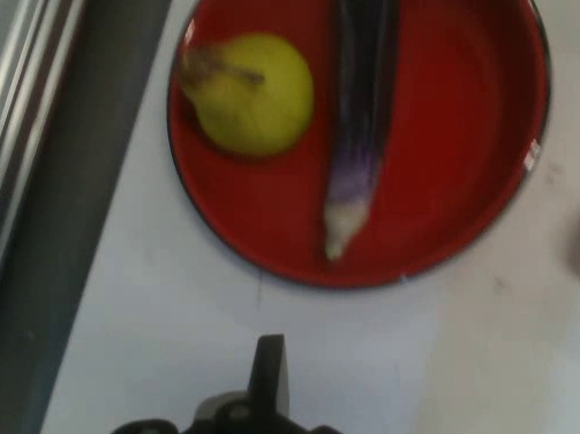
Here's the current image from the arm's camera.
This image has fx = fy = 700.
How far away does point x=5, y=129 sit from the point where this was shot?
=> 54.8 cm
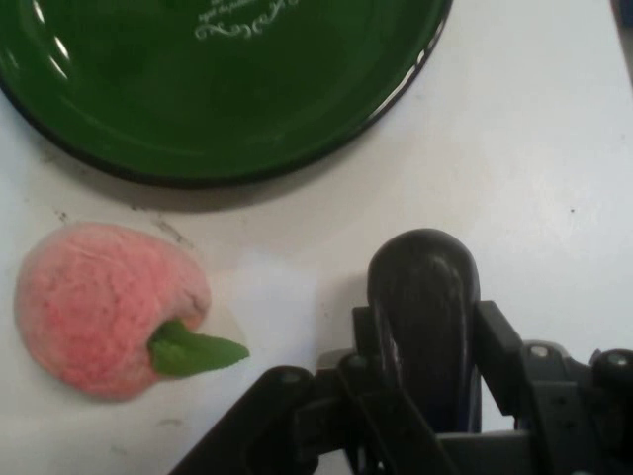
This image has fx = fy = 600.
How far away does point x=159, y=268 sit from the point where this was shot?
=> 22.4 cm
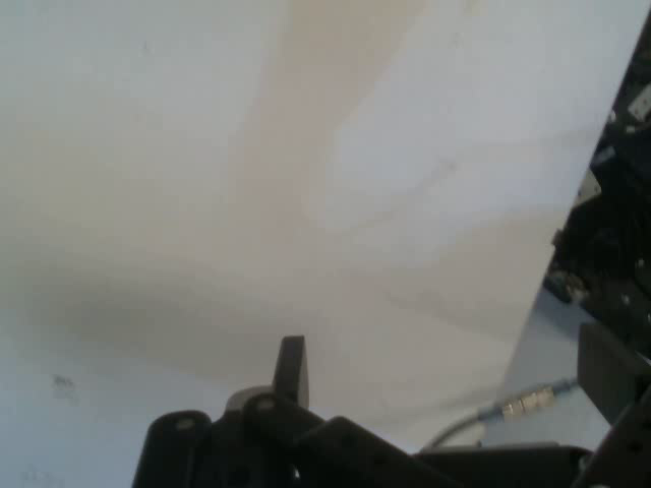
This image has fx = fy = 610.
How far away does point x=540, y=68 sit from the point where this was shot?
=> 46.8 cm
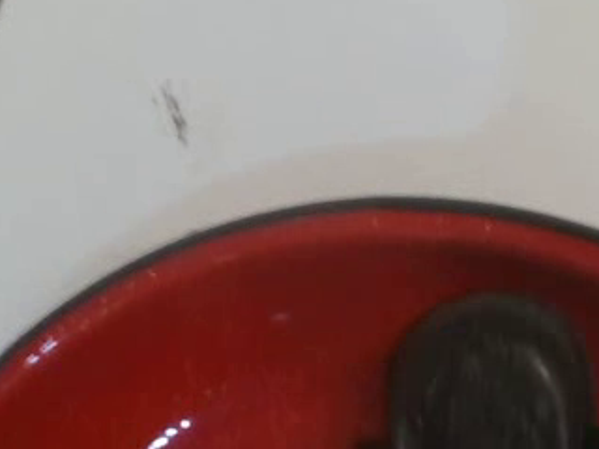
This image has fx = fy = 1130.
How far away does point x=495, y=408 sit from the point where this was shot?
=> 18.3 cm
